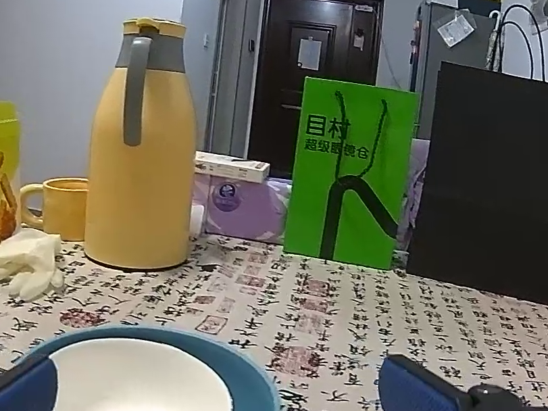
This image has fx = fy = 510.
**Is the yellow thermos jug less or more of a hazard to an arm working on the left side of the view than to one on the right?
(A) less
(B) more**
(B) more

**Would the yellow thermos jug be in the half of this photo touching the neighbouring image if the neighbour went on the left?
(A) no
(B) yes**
(B) yes

